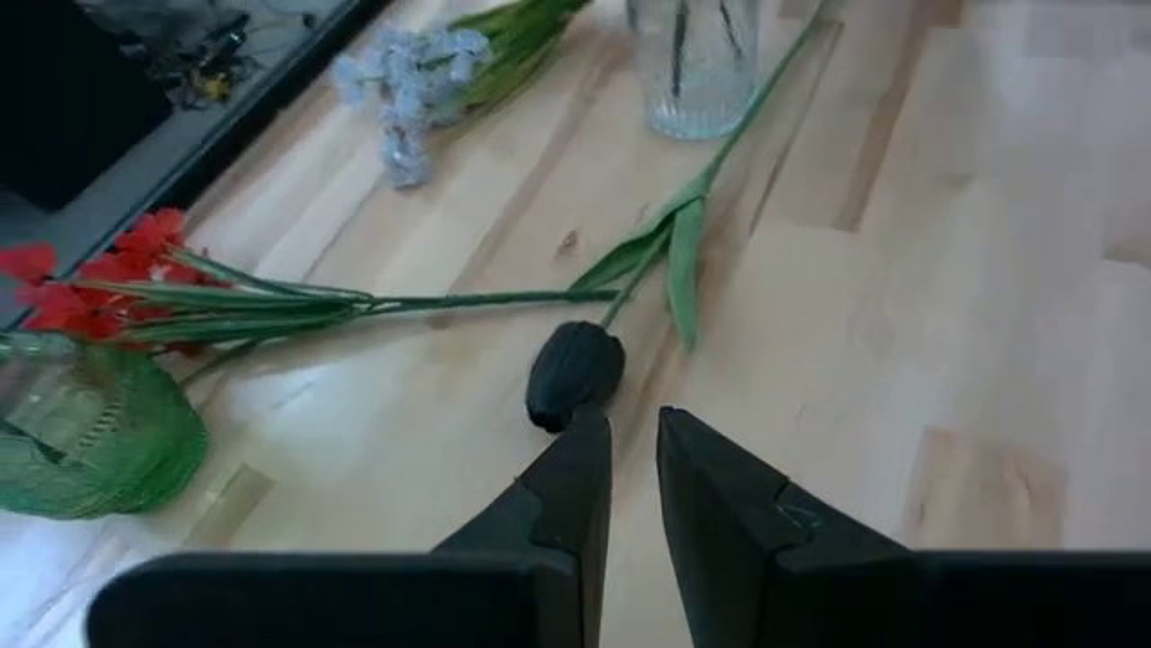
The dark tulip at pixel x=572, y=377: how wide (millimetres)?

33 mm, roughly.

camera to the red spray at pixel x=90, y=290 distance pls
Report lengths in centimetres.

29 cm from the camera.

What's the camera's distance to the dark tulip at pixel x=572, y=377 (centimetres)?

Around 22 cm.

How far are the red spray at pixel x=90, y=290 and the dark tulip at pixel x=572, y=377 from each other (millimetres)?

Looks like 256 mm.

